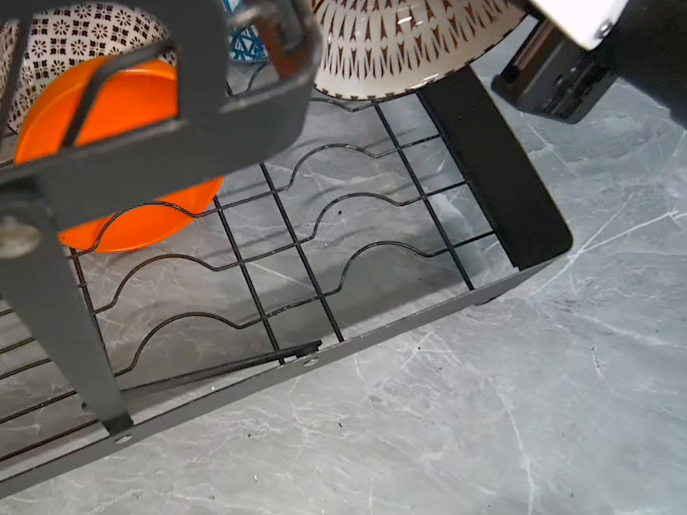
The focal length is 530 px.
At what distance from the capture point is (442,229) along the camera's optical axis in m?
0.374

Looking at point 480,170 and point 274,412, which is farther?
point 480,170

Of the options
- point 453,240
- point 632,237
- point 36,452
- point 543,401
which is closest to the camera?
point 36,452

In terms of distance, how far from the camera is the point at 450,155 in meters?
0.395

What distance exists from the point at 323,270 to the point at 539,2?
0.648 feet

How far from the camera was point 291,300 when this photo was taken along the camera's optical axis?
1.089 ft

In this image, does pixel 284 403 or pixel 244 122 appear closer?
pixel 244 122

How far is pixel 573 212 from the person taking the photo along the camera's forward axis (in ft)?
1.365

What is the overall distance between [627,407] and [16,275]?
0.378 metres

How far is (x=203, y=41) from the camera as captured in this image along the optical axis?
2.49 inches

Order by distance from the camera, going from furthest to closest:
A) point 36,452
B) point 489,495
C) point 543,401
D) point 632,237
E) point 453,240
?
point 632,237 → point 453,240 → point 543,401 → point 489,495 → point 36,452

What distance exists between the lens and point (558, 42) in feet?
0.628

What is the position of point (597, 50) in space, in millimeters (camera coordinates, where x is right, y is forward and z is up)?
(83, 202, 65)

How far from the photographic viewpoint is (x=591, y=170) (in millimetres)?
434

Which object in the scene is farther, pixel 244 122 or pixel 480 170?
pixel 480 170

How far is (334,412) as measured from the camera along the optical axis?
316mm

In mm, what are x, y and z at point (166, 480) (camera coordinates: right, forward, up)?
(-99, 276, -116)

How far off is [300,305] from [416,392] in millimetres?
88

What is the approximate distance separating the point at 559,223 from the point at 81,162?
28.4cm

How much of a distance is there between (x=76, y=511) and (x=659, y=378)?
1.200ft

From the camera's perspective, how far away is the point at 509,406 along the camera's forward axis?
348 mm

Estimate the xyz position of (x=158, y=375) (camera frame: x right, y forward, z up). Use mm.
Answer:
(-109, 293, -64)

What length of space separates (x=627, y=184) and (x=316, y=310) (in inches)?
10.09
